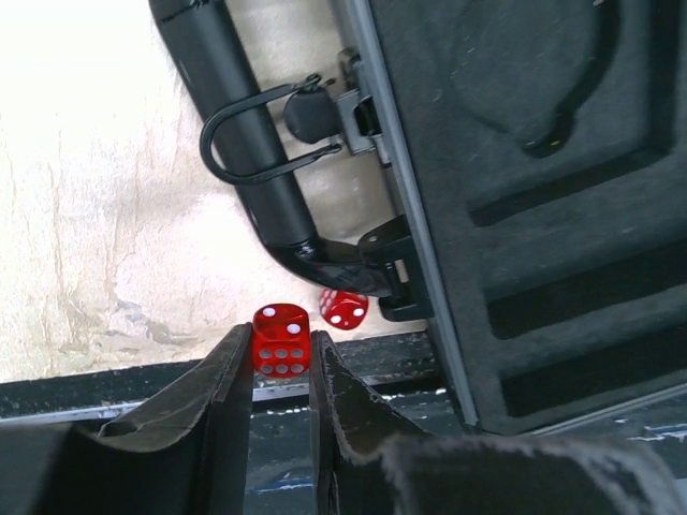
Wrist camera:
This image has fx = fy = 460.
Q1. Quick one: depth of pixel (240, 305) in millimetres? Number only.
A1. 220

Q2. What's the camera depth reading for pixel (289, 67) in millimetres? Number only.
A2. 171

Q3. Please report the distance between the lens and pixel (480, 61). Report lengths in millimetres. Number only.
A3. 151

